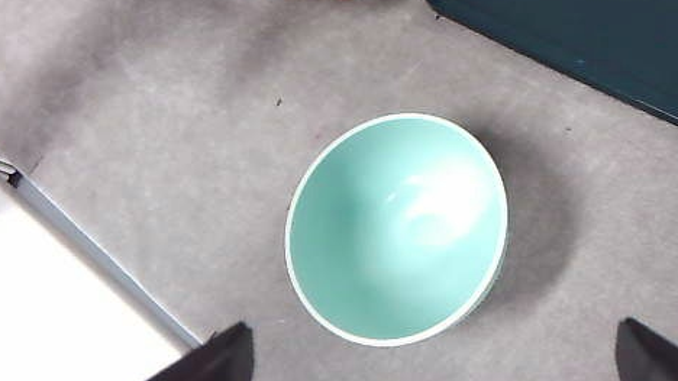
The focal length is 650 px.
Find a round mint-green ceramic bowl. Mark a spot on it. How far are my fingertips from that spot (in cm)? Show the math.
Where the fingertips would meet: pixel (439, 341), depth ≈ 12.3 cm
Round mint-green ceramic bowl: pixel (396, 233), depth ≈ 38.4 cm
Forward = object depth - fingertip depth = 38.4 - 12.3 = 26.1 cm
Right of the fingertips ≈ -2.3 cm
Down from the fingertips ≈ -0.1 cm
Straight-line distance = √(forward² + right² + down²) = √(26.1² + (-2.3)² + (-0.1)²) = 26.2 cm
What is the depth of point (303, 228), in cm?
35.9
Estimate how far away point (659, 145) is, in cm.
35.1
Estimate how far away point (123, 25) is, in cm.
51.5
